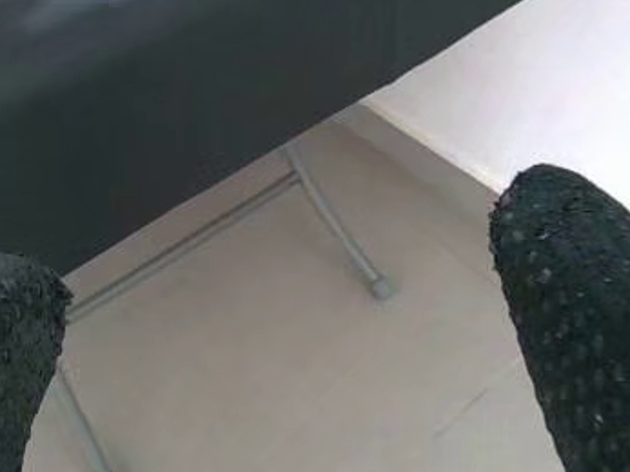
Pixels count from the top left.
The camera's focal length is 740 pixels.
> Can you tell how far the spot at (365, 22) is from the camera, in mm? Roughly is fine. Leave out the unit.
394
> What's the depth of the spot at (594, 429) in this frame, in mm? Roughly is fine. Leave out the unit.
79
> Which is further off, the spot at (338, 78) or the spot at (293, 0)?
spot at (338, 78)
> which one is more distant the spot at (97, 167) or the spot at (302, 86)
spot at (302, 86)
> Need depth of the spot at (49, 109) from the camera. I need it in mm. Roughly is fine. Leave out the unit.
297
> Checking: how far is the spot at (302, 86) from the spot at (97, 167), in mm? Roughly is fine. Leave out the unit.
120
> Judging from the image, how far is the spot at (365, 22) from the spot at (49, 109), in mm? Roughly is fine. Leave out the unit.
179
